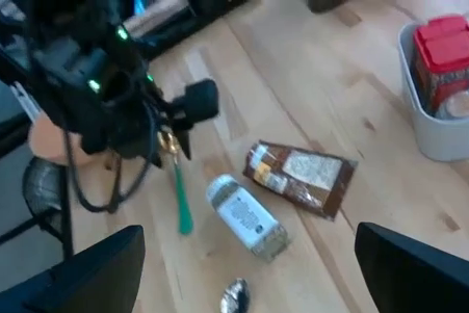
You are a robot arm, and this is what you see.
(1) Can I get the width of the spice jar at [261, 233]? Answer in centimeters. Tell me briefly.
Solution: 4.1 cm, roughly.
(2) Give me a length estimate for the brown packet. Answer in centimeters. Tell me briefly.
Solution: 12.0 cm, roughly.
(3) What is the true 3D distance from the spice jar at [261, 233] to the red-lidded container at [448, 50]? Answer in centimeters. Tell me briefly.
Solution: Approximately 25.3 cm.
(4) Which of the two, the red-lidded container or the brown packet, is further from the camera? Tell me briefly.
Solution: The brown packet.
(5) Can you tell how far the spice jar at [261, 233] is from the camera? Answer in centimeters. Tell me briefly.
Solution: Roughly 35.6 cm from the viewpoint.
